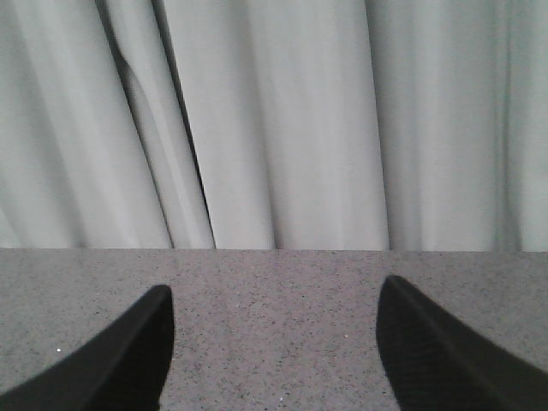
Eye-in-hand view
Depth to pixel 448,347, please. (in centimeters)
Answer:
7.8
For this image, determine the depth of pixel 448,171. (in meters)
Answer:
0.526
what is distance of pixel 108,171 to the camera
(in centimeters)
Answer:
64.3
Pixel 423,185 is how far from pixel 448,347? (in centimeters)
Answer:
49.7
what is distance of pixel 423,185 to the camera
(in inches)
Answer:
21.5
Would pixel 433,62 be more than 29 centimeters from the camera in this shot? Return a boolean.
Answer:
true
